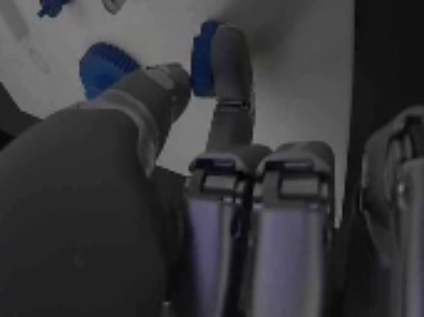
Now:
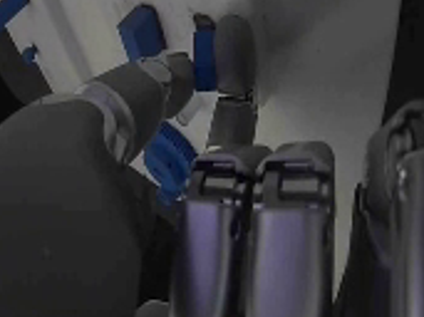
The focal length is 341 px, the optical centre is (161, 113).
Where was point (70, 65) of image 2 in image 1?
[2, 21]
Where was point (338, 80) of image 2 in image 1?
out of view
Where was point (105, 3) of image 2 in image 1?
out of view
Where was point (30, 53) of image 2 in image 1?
out of view
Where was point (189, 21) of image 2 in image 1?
out of view
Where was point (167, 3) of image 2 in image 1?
out of view
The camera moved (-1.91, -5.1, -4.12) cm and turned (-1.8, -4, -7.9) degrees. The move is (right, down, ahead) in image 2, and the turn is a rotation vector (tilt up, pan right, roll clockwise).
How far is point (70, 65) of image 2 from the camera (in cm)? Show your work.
Match in image 1: (2, 21)
Lens distortion: too large to triangulate
Depth ≈ 29.1 cm
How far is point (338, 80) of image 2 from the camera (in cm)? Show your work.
Match in image 1: out of view, so can't triangulate
Depth ≈ 12.1 cm
